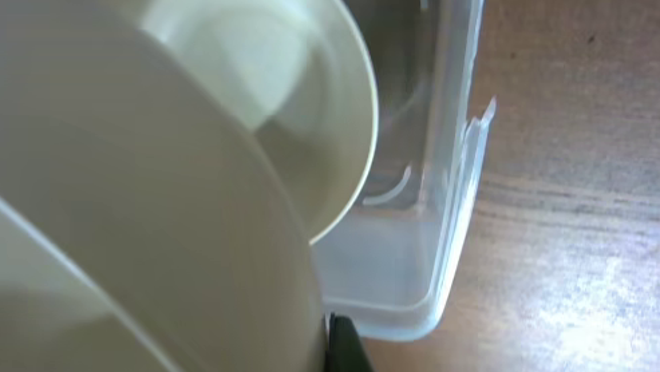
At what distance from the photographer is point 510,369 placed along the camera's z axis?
32.0cm

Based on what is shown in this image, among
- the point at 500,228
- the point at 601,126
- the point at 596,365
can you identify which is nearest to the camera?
the point at 601,126

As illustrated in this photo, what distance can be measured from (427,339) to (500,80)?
0.623 ft

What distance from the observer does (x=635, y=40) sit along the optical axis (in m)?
0.22

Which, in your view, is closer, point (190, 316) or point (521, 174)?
point (190, 316)

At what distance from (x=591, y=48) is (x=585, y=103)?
28 mm

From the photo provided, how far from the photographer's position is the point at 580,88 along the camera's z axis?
9.21 inches

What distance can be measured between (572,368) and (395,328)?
0.18 metres

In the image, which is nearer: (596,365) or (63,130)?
(63,130)

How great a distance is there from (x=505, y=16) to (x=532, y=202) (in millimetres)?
108

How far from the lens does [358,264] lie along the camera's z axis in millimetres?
308

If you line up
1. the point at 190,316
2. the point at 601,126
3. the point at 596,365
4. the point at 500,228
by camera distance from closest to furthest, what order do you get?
the point at 190,316
the point at 601,126
the point at 500,228
the point at 596,365

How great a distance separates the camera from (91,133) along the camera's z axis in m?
0.06

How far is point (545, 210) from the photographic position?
0.27 m

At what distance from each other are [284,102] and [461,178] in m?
0.13

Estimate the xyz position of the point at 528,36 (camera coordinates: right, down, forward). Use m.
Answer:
(0.102, -0.077, 0.229)

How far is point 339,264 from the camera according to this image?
12.27 inches

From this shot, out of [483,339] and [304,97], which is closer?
[304,97]

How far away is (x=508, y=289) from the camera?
0.29m

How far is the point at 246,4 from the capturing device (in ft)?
0.80

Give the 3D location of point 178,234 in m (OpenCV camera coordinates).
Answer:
(-0.021, 0.007, 0.059)

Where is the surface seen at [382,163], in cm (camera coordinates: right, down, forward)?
(3.2, -1.4, 27.3)
